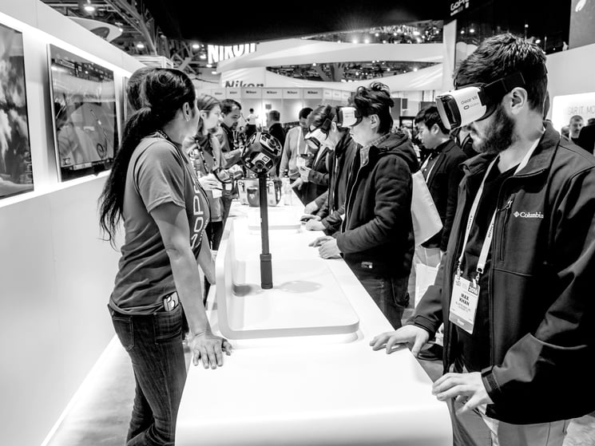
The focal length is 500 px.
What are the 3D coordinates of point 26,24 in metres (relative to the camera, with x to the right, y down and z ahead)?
(-1.17, -0.86, 2.15)

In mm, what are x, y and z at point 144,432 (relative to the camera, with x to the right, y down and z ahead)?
(-517, 705, 1674)

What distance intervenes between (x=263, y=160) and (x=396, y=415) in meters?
0.81

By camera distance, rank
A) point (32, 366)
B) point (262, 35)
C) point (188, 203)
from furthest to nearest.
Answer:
point (262, 35) → point (32, 366) → point (188, 203)

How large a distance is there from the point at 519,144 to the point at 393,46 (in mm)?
9657

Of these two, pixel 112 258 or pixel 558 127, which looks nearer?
pixel 112 258

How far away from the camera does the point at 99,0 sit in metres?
13.9

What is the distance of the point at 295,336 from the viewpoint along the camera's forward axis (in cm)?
127

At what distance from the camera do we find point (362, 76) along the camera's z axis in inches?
1050

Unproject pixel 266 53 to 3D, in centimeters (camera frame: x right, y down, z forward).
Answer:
(-61, -332, 972)

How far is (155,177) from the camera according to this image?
53.0 inches

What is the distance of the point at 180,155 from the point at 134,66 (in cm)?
310

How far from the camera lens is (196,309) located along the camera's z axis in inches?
50.8

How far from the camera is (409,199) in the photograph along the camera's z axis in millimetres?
2097

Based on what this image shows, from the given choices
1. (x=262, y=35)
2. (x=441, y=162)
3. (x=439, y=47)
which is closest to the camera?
(x=441, y=162)

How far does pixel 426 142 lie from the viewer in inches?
138

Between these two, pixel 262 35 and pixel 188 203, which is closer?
pixel 188 203

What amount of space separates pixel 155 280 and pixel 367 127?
1.24 m

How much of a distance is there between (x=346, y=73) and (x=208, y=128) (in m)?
23.5

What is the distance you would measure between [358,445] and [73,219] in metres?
2.19

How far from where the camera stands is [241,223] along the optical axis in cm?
283

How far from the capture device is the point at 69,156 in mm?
2595

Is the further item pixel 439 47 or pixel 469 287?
pixel 439 47
